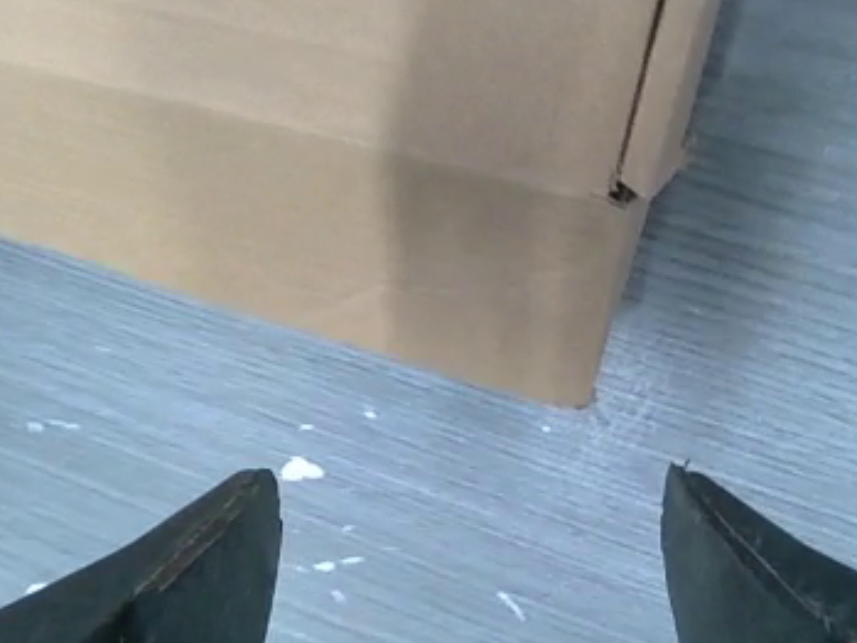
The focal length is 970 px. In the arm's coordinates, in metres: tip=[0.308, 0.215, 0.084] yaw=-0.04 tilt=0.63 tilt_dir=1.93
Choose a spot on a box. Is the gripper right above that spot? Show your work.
Box: at (327, 52)
Spot straight below the gripper: (561, 350)
Error right in the image ≈ -0.022 m
Error up in the image ≈ 0.064 m
Image right, in the arm's axes = (cos(yaw), sin(yaw)) = (cos(-0.04), sin(-0.04)) = (0.999, -0.040)
Image up, in the arm's axes = (-sin(yaw), cos(yaw)) = (0.040, 0.999)
Move = error right * image right + error up * image up = -0.022 * (0.999, -0.040) + 0.064 * (0.040, 0.999) = (-0.019, 0.065) m
Target = tip + move = (0.308, 0.215) + (-0.019, 0.065) = (0.289, 0.280) m
Length of the move = sqrt((-0.019)^2 + 0.065^2) = 0.068 m
Lined up (within 0.02 m)? 0.068 >= 0.02, so no
